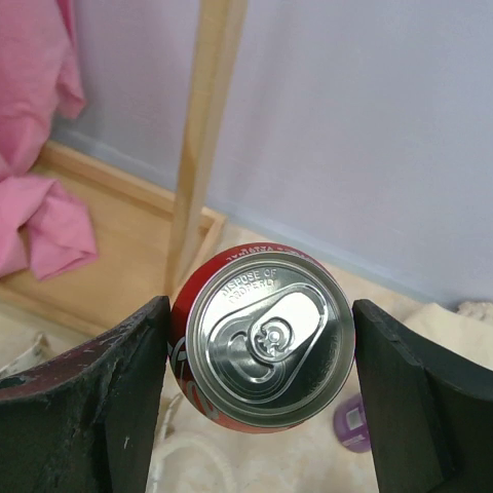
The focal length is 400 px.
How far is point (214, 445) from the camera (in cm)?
45.9
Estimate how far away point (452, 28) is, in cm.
40.8
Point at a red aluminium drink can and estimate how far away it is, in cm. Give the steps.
Pixel: (261, 336)
Edge pixels: (218, 253), (302, 422)
Apparent size = sqrt((302 - 218)^2 + (422 - 253)^2) = 189 px
True size: about 5.8 cm
Depth = focal length * true size / apparent size = 400 * 5.8 / 189 = 12.3 cm
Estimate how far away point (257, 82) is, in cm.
50.7
